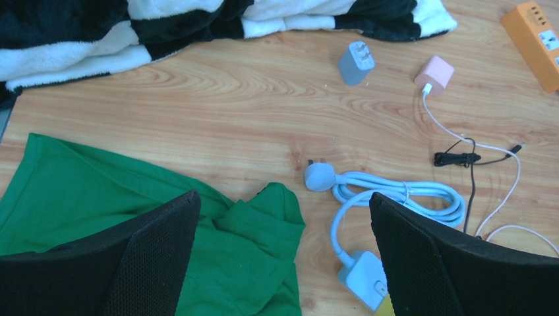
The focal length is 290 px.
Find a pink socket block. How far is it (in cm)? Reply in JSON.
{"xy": [436, 74], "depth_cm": 40.8}
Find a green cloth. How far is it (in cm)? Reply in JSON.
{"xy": [82, 187], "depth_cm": 29.3}
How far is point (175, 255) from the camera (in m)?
0.118
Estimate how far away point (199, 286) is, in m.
0.262
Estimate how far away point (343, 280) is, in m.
0.313
